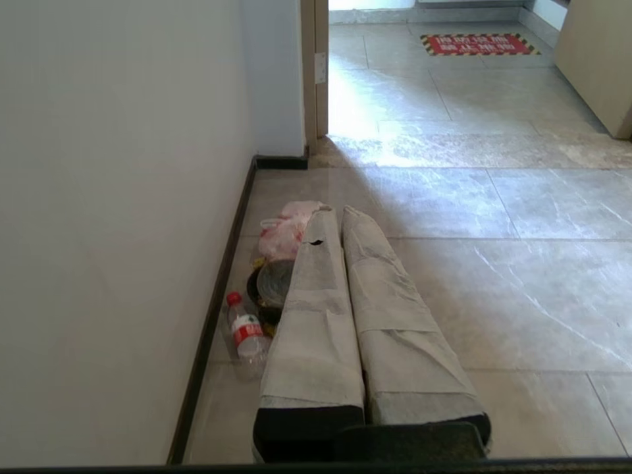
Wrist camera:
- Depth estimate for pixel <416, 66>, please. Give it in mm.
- 2228 millimeters
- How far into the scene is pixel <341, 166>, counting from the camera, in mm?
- 1474 millimeters
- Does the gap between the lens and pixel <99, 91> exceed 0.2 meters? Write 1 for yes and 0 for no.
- 1
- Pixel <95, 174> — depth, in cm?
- 47.4 centimeters
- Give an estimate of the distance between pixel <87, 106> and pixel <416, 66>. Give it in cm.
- 205.9 centimeters
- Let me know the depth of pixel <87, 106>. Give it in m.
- 0.457 meters
